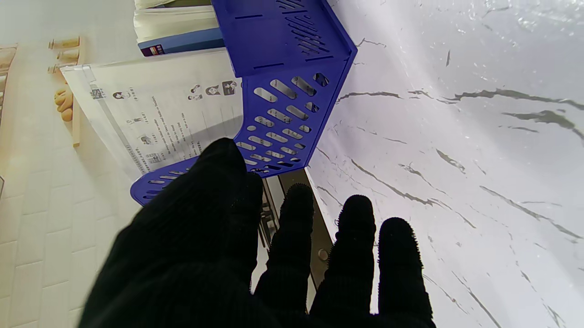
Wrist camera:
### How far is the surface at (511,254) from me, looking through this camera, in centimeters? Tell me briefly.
Roughly 15.5 centimetres from the viewpoint.

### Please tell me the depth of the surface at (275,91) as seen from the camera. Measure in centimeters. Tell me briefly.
Somewhere near 27.6 centimetres.

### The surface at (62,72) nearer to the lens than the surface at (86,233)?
Yes

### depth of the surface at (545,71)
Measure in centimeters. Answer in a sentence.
It's about 11.8 centimetres away.

